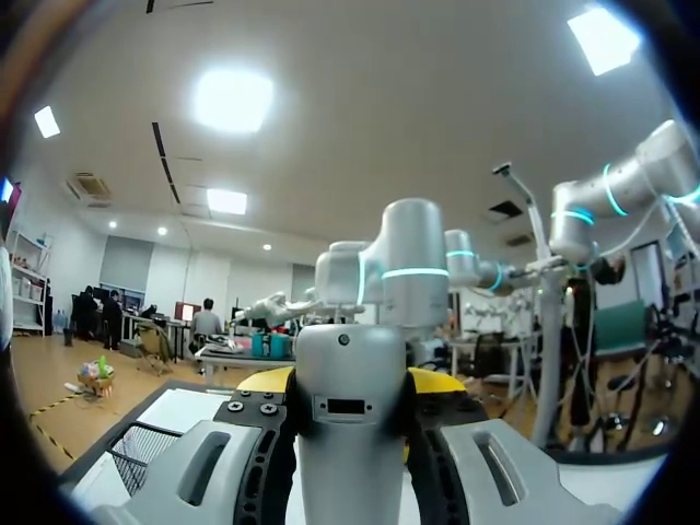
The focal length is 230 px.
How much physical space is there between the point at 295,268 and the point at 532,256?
5185mm

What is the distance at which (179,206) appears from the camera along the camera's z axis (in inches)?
111.07

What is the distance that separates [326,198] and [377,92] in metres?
1.73

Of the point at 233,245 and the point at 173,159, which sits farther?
the point at 233,245

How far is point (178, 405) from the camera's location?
0.35 metres

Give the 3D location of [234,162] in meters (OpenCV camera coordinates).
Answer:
(-1.351, -1.209, 2.129)

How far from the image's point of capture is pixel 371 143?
1.99m

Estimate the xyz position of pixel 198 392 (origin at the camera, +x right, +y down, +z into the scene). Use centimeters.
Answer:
(-45.2, 35.0, 48.4)

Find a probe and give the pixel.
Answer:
(350, 428)

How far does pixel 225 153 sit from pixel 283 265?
10.429 feet

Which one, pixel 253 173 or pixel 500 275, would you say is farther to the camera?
pixel 253 173

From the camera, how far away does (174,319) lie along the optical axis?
11.324ft

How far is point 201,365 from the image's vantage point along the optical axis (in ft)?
11.05

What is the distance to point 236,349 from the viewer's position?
1.44m

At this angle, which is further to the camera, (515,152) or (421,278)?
(515,152)

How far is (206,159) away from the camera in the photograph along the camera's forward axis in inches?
77.77

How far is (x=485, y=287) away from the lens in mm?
769

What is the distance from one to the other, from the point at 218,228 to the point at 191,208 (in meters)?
0.65
